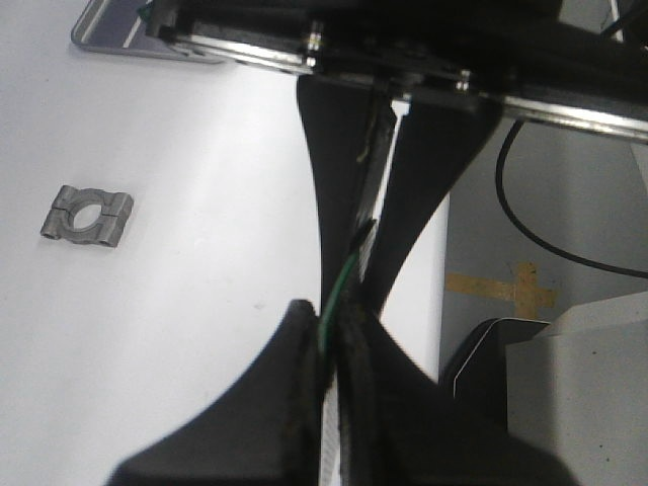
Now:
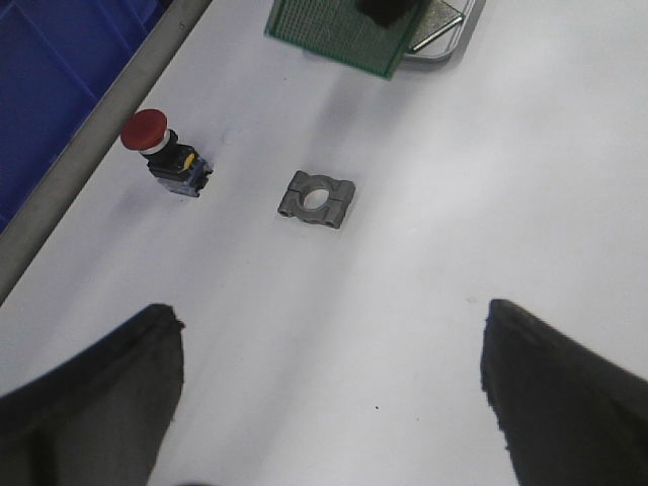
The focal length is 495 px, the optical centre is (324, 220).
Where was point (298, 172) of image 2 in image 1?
[64, 187]
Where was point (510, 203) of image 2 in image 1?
[291, 203]
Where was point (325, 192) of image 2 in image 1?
[97, 207]
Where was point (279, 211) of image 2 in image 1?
[43, 233]
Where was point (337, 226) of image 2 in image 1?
[114, 244]
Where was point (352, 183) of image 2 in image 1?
[129, 196]
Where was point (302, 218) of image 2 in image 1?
[70, 239]
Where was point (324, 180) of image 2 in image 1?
[95, 194]
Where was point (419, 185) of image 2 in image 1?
[203, 193]
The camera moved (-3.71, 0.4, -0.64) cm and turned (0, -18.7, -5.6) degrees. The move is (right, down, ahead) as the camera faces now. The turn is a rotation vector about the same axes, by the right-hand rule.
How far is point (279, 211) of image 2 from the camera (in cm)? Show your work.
Match in image 1: (43, 233)
Lens distortion: small
Without the rotation = (43, 233) rotated by (0, 18.7, 5.6) degrees = (229, 215)
Parallax in x = 229 - 279 = -50 px
Pixels from centre = 229 - 324 = -95 px
Depth = (focal length * move right - pixels from centre * move ahead) / parallax = (495 * (-3.71) - (-95) * (-0.64)) / (-50) = (-1836.45 - 60.8) / (-50) = -1897.25 / (-50) = 37.9 cm
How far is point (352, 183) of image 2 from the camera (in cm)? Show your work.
Match in image 1: (129, 196)
Lens distortion: small
Without the rotation = (129, 196) rotated by (0, 18.7, 5.6) degrees = (303, 188)
Parallax in x = 303 - 352 = -49 px
Pixels from centre = 303 - 324 = -21 px
Depth = (focal length * move right - pixels from centre * move ahead) / parallax = (495 * (-3.71) - (-21) * (-0.64)) / (-49) = (-1836.45 - 13.44) / (-49) = -1849.89 / (-49) = 37.8 cm
